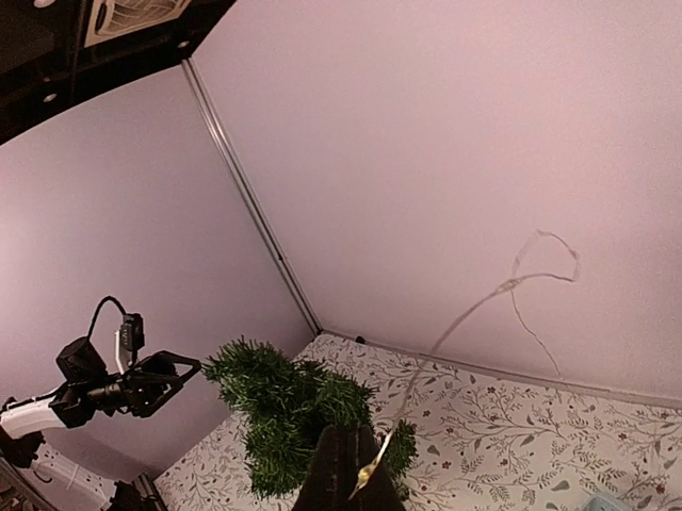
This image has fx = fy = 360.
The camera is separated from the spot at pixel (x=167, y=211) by 0.880 metres.
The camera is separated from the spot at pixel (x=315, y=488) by 0.063 metres.
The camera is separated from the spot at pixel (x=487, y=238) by 0.595 metres.
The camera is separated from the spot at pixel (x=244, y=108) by 0.842 metres.
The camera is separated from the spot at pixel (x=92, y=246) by 0.744 metres.
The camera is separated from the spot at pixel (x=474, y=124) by 0.499 metres.
